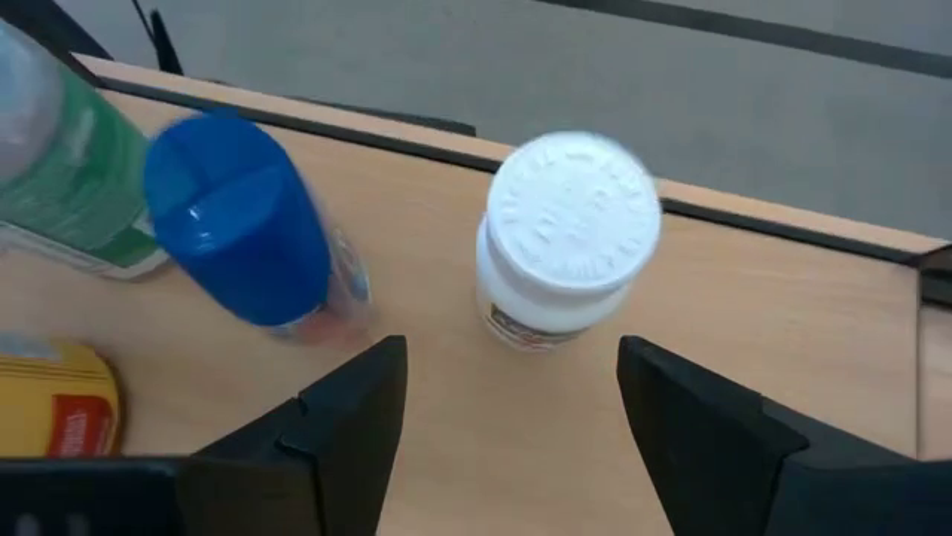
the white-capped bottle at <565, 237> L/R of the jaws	right
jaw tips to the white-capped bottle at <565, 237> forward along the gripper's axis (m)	0.023
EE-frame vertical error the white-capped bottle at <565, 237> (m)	up: 0.020
